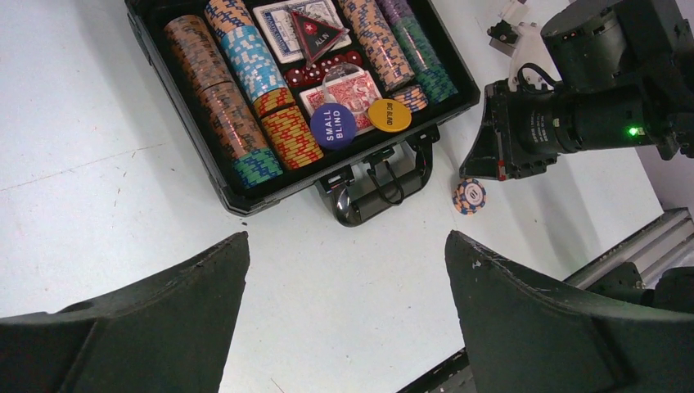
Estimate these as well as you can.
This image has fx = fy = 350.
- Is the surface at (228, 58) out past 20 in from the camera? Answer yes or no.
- no
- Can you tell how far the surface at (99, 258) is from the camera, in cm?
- Approximately 28.8 cm.
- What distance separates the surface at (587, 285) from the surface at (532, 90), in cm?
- Approximately 31.2 cm.
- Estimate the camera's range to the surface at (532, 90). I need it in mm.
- The depth is 342 mm.
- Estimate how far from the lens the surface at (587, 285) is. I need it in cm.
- Looks like 48.9 cm.
